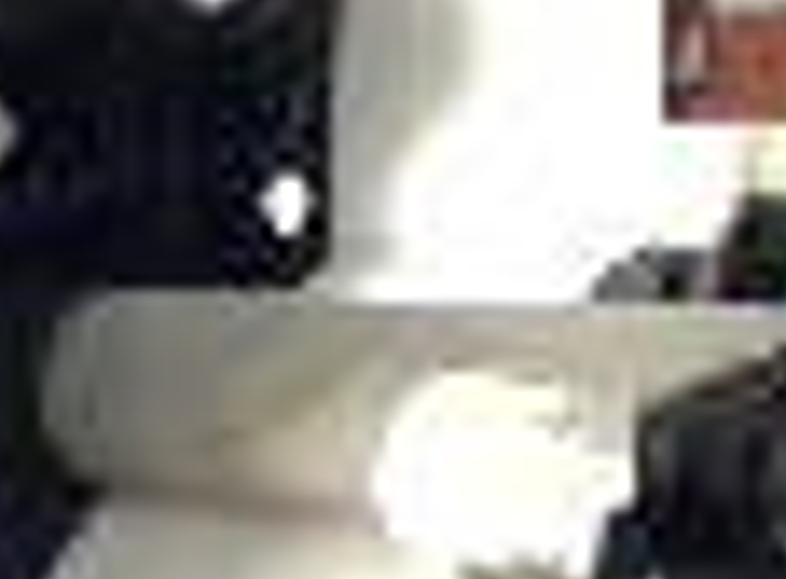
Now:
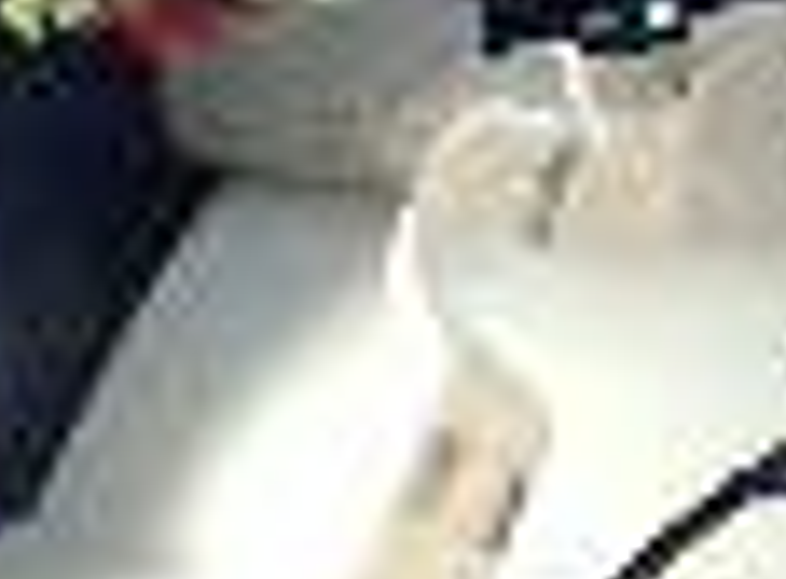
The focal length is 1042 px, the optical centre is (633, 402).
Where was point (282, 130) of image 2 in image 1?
[167, 445]
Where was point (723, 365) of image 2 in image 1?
out of view
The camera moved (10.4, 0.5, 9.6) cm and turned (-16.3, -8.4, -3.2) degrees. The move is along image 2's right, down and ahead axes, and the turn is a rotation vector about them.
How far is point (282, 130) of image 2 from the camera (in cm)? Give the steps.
Same point in image 1: (167, 445)
Lens distortion: too large to triangulate
Depth by eye ≈ 265.0 cm
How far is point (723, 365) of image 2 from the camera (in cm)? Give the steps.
Same point in image 1: out of view, so can't triangulate
Depth by eye ≈ 235.5 cm
